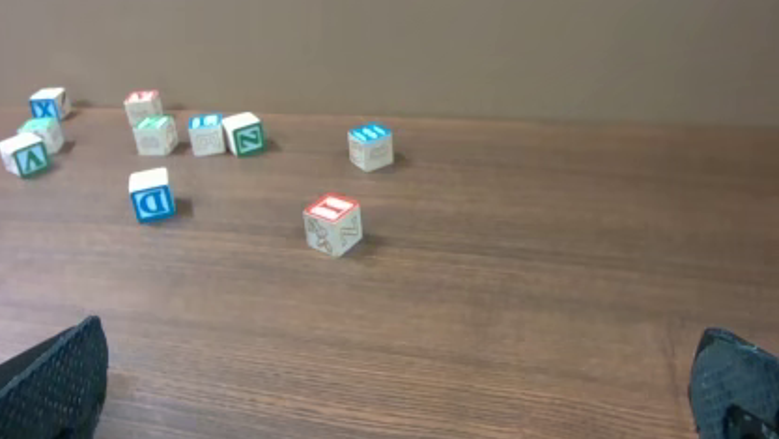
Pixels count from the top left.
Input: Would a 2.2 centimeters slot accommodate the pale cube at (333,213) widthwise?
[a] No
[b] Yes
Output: [a] No
